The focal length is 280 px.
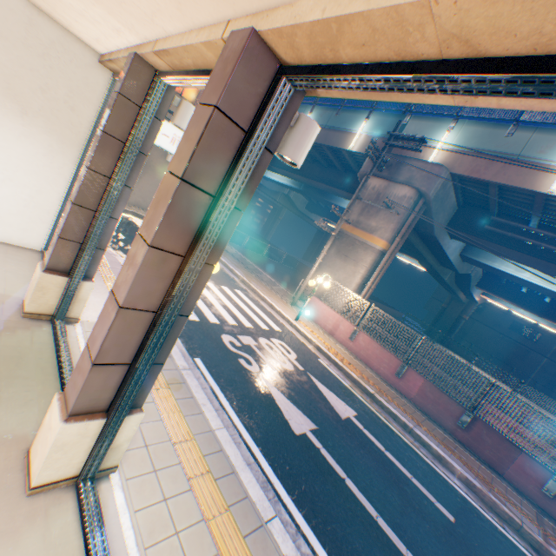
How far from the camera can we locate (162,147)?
52.3 ft

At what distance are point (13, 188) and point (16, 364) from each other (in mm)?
4163

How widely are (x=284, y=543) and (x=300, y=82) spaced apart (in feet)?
15.5

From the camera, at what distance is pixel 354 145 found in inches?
667

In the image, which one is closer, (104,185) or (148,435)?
(148,435)

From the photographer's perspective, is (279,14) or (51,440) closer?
(279,14)

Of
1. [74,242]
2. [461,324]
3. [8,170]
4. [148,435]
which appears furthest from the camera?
[461,324]

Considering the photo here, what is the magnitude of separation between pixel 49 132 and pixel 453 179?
619 inches

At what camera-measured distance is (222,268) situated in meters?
14.9

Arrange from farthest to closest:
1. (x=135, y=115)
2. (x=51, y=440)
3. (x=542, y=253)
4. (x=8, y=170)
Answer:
(x=542, y=253) → (x=8, y=170) → (x=135, y=115) → (x=51, y=440)

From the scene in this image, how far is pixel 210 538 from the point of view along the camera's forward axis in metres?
2.93

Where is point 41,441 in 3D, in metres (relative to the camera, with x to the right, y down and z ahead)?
(-2.21, 1.53, 2.59)

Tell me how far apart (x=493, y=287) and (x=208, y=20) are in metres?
33.2

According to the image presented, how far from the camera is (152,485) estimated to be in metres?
3.11

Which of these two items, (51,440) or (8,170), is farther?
(8,170)

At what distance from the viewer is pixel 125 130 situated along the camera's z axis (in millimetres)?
4082

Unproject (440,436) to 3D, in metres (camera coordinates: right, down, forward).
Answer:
(5.10, 4.99, 8.74)

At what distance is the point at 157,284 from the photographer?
2355 mm

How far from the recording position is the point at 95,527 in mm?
2467

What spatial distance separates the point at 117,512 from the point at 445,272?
28293 millimetres

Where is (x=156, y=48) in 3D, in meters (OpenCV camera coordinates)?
(-1.44, -2.73, 3.31)

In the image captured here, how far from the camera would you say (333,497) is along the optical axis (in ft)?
15.0

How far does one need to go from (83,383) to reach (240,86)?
270cm
